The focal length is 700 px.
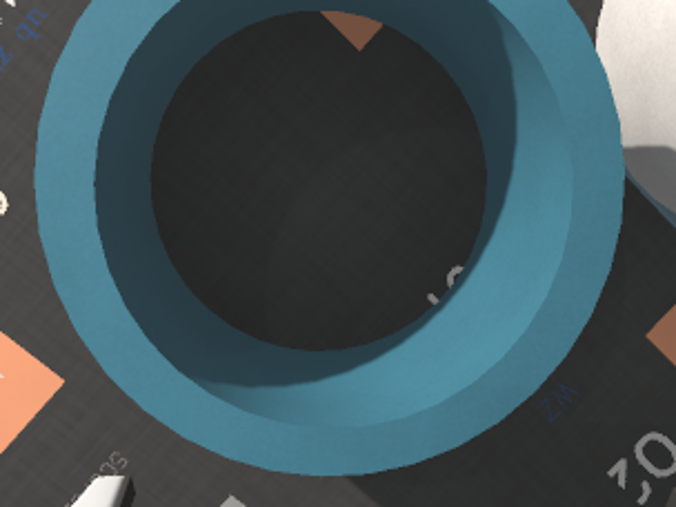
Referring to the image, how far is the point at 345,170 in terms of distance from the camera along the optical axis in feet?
0.52

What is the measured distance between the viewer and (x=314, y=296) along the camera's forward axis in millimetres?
162

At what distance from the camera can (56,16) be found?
5.88 inches

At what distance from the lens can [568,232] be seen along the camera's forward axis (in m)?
0.12

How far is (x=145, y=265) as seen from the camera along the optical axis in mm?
134

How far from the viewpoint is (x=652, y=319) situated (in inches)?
6.67

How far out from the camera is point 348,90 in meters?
0.16
